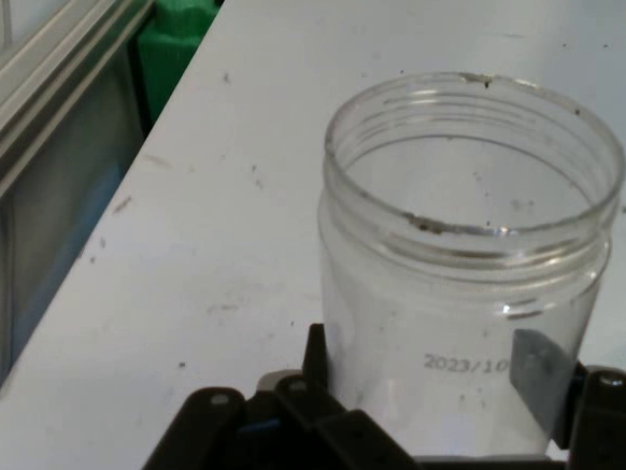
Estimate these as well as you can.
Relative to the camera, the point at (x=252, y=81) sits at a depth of 23 inches.
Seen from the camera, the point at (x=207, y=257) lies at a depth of 16 inches.
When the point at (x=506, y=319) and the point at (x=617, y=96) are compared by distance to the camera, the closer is the point at (x=506, y=319).
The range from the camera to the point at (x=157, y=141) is 20 inches.
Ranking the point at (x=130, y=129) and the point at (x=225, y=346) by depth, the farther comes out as the point at (x=130, y=129).
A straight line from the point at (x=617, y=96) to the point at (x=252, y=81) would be 12 inches long.
